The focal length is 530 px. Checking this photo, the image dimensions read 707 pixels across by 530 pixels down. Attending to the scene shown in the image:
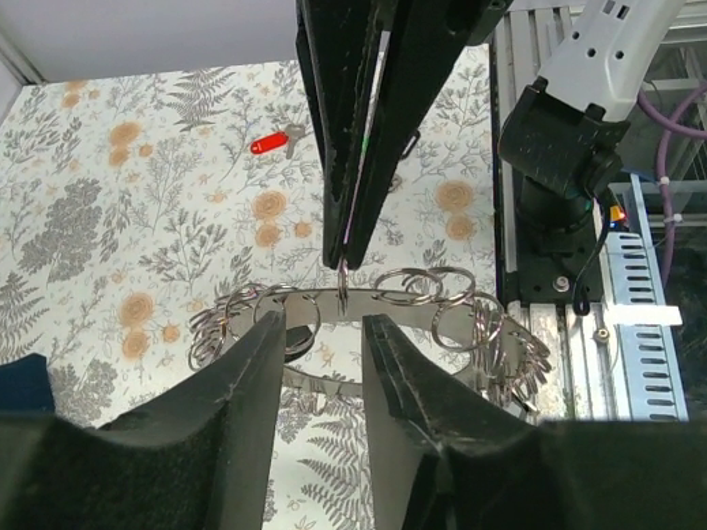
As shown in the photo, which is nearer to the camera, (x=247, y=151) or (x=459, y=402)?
(x=459, y=402)

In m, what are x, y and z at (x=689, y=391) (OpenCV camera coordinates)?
(0.264, 0.099, 0.423)

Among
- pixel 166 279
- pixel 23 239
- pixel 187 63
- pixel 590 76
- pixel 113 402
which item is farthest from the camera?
pixel 187 63

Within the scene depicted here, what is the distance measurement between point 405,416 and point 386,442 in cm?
1.5

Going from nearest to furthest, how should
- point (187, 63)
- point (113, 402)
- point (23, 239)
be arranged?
point (113, 402) < point (23, 239) < point (187, 63)

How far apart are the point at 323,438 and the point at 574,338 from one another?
0.756 ft

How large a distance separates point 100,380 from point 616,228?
525 millimetres

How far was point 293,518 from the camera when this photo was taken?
1.394ft

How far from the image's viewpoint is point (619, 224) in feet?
1.687

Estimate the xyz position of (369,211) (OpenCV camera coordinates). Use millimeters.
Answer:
(4, -14, 144)

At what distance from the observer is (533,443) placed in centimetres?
3.4

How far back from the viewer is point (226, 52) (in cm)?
77.4

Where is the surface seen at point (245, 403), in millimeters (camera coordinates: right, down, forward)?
(-18, 23, 87)

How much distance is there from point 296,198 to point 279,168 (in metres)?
0.052

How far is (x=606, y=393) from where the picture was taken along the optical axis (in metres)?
0.433

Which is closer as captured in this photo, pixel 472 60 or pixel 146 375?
pixel 146 375

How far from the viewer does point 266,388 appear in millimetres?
106

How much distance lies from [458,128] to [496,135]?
43 millimetres

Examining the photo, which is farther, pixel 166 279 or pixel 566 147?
pixel 166 279

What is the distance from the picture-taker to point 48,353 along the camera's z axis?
544mm

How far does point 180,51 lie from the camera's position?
77.8 cm

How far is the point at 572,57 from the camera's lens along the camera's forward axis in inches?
15.15

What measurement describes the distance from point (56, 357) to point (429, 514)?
58.3 centimetres
